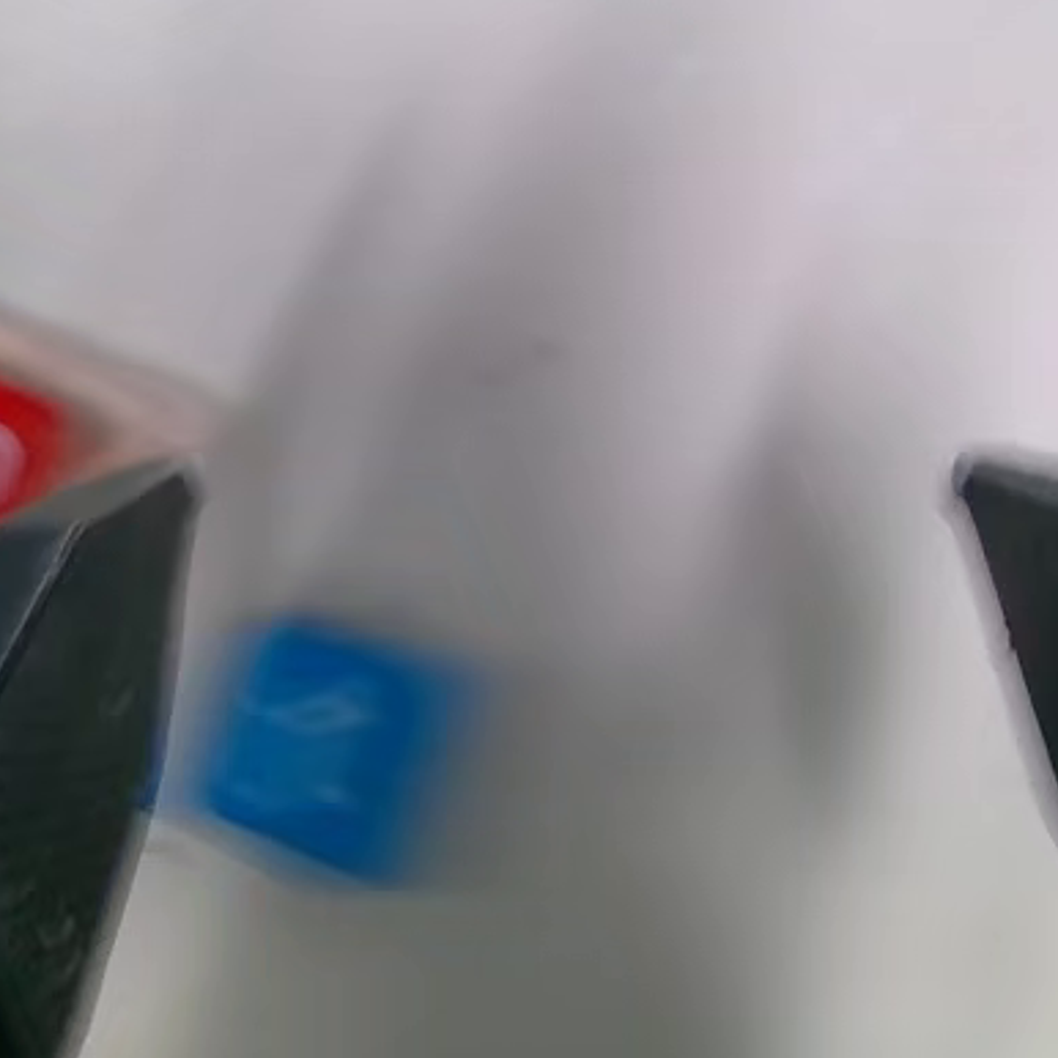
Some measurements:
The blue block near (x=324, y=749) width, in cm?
3.1 cm or so.
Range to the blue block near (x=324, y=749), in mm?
Estimated at 141 mm.
